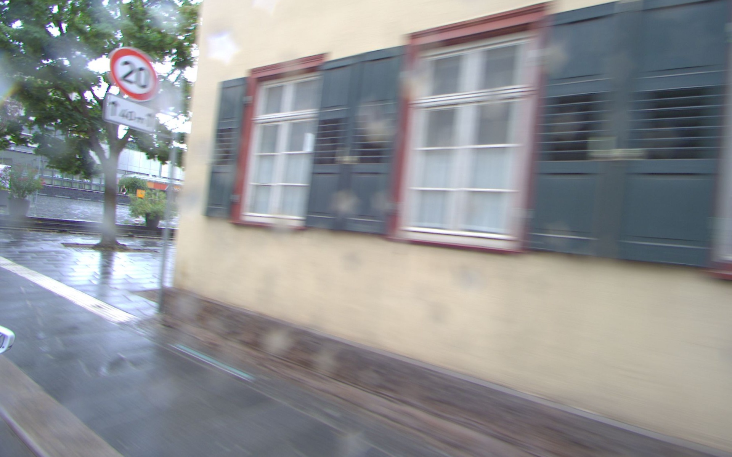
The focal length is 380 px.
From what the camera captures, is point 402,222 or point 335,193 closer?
point 402,222

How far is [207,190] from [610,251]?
3939mm

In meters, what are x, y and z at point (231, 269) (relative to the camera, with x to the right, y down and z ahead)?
(-1.46, 0.32, 4.03)

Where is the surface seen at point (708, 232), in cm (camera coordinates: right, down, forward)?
(178, -3, 197)

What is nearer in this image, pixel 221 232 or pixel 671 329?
pixel 671 329

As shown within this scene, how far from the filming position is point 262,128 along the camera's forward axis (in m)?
4.20

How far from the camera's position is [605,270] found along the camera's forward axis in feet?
7.44

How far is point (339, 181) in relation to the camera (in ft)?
10.9

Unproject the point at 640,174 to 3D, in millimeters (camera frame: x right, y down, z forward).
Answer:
(1539, -350, 2120)

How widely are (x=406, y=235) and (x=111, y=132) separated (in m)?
10.6

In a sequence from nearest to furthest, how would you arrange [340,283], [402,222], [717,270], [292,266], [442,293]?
[717,270]
[442,293]
[402,222]
[340,283]
[292,266]

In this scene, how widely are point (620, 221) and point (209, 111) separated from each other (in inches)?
168

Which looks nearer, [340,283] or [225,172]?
[340,283]

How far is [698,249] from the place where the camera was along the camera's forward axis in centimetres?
201

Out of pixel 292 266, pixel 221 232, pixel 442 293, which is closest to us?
pixel 442 293

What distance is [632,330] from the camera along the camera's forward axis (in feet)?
7.07

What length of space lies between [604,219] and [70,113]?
46.5ft

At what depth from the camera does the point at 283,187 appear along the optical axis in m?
3.86

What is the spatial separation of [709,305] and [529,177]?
3.83ft

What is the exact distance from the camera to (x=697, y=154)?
2002 millimetres

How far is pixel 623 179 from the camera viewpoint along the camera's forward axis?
2.20 metres

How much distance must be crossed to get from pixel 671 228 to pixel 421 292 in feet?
5.06

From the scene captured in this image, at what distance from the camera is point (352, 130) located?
3.24 m
